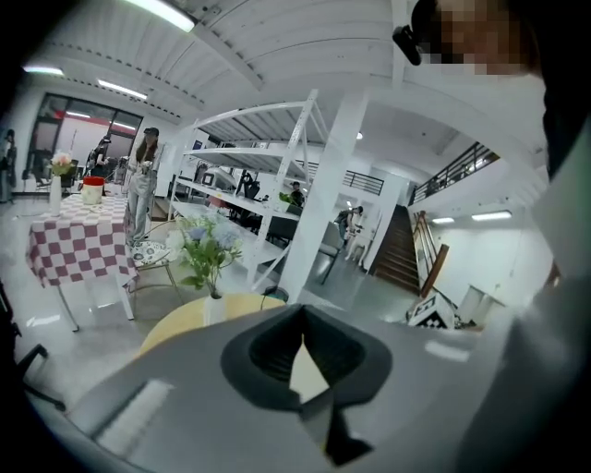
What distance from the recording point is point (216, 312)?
0.298 metres

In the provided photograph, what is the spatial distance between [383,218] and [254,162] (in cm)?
284.8

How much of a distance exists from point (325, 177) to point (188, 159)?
490.9 centimetres

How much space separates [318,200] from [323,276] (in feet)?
4.232

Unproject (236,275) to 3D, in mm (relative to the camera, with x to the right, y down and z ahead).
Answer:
(-712, 465, 1503)

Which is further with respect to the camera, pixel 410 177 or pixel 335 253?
pixel 410 177

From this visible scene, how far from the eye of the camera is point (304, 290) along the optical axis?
1.563 metres

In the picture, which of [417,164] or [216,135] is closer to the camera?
[216,135]

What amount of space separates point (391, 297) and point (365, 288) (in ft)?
1.821

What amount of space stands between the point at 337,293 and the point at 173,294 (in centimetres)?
186.9

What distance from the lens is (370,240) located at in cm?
314.5

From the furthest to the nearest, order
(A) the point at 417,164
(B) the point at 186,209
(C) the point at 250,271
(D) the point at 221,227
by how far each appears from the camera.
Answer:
(A) the point at 417,164, (B) the point at 186,209, (C) the point at 250,271, (D) the point at 221,227

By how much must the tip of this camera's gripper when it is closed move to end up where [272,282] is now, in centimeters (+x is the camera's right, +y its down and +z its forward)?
(-30.7, 49.6, 146.9)

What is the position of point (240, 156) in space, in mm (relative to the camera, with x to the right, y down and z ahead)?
(-559, -769, 1186)

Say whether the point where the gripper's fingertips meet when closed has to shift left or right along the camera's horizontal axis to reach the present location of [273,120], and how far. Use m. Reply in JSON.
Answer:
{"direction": "left", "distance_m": 0.238}

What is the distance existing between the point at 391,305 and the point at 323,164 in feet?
7.282

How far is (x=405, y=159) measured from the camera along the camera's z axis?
4835 mm

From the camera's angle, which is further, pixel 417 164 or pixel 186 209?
pixel 417 164

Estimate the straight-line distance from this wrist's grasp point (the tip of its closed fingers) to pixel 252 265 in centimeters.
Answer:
94.4

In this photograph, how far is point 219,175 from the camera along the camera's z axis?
4.411 feet

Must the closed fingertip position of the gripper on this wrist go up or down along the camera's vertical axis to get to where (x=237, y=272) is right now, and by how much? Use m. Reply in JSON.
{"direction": "down", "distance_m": 0.393}

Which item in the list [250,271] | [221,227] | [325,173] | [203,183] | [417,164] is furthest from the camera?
[417,164]

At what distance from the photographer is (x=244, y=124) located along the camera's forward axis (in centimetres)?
123.9

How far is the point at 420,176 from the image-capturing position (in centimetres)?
484.1

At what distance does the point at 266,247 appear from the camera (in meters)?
1.442

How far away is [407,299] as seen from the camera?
82.95 inches

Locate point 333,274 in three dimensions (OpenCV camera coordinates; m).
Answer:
(0.600, 0.661, 2.260)
